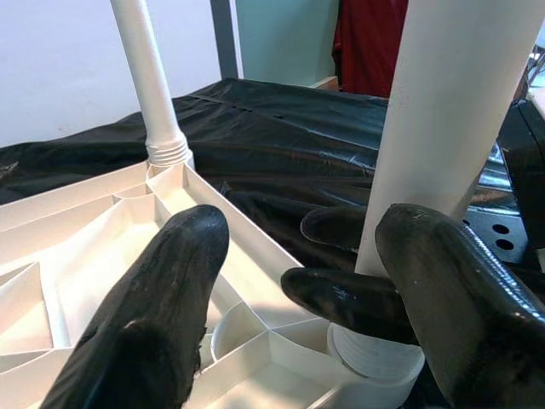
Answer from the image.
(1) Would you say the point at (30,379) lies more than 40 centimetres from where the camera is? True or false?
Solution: False
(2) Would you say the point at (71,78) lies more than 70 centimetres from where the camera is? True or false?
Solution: False
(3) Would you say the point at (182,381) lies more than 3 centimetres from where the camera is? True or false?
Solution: True
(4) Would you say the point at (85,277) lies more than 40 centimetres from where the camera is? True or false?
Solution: False
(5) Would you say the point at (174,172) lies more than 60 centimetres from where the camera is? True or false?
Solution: False
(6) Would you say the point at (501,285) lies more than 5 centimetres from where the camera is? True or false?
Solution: True
